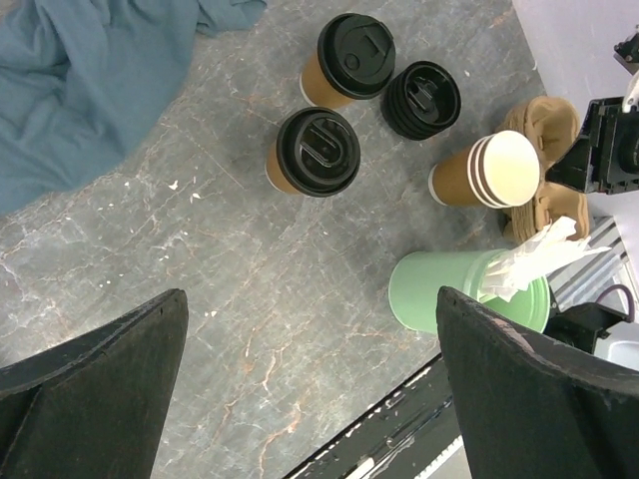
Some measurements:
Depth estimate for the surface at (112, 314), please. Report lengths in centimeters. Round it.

Around 43 cm

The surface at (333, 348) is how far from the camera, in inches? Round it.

Around 21 in

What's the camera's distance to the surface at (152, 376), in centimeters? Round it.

Around 11 cm

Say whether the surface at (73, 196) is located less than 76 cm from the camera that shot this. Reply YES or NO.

YES

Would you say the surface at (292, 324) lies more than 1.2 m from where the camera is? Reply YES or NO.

NO

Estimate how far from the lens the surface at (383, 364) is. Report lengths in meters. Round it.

Around 0.56 m

